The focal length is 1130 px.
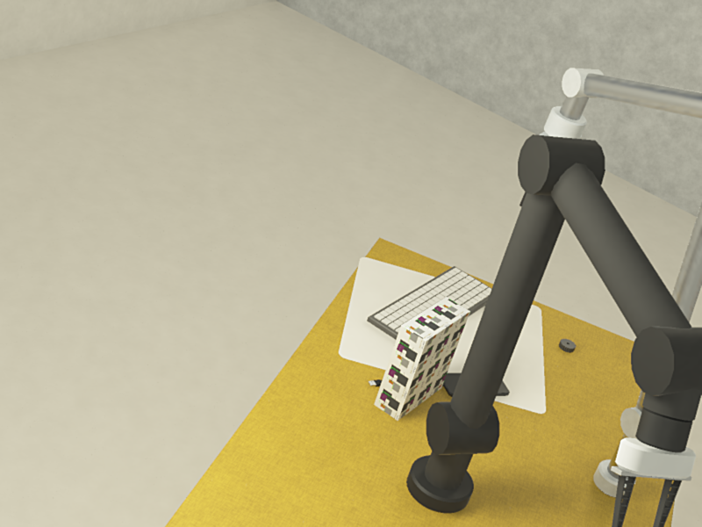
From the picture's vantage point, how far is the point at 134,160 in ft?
14.80

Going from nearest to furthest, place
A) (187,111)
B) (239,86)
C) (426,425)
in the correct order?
1. (426,425)
2. (187,111)
3. (239,86)

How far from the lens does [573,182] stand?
1623 millimetres

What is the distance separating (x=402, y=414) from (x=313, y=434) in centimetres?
19.3

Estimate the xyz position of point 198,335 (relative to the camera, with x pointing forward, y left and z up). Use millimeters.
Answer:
(3664, 495, -233)

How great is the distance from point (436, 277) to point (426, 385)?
1.548 feet

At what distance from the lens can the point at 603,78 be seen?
2.11 meters

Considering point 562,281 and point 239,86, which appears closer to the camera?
point 562,281

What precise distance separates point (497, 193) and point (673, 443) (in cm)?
368.8

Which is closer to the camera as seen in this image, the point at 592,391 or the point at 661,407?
the point at 661,407

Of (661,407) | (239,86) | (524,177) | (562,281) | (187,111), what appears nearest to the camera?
(661,407)

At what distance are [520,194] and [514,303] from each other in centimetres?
343.6

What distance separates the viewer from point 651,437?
145.9cm

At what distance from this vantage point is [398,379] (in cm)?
211.7

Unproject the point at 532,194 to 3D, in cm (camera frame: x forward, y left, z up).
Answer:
(169.3, -27.2, 10.4)

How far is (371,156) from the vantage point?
16.666 ft

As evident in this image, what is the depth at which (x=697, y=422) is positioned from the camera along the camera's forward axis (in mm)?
3965

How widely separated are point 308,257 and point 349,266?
0.16 m

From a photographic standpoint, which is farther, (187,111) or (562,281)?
(187,111)

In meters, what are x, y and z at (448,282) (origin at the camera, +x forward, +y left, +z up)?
(2.591, -0.225, -0.043)

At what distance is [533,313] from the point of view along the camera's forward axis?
2.61m

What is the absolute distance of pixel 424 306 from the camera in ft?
8.13

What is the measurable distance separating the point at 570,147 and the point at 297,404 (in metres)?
0.77
